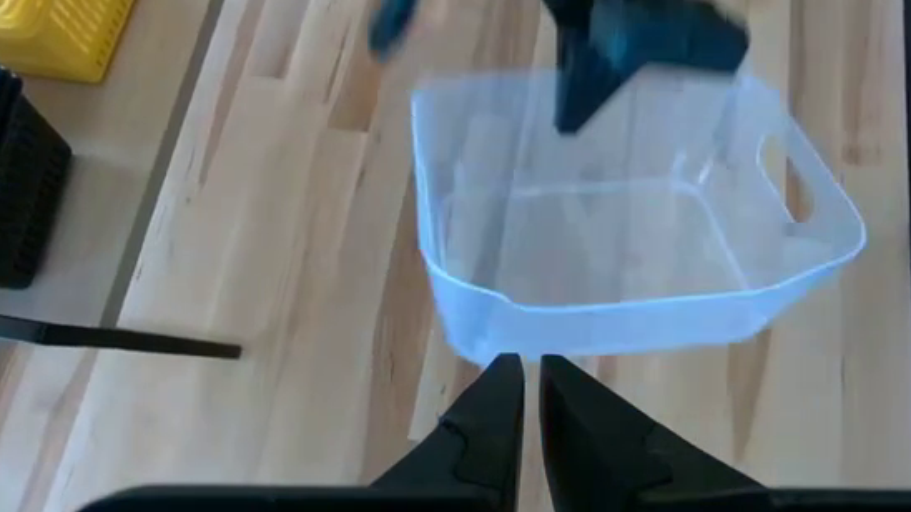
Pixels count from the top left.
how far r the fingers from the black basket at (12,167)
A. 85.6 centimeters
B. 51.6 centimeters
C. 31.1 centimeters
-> C
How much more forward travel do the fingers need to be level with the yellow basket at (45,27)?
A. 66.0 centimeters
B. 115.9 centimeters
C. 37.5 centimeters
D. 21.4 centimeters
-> D
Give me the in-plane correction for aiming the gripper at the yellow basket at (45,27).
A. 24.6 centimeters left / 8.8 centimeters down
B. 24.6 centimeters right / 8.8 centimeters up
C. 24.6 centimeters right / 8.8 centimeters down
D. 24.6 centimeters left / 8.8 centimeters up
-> D
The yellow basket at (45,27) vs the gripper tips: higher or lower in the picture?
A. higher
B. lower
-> A
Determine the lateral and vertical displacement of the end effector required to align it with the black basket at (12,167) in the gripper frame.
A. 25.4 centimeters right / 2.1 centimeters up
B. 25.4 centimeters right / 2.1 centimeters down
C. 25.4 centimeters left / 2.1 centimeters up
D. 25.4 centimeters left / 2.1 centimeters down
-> C
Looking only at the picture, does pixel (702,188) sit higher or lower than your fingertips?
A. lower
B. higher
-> B
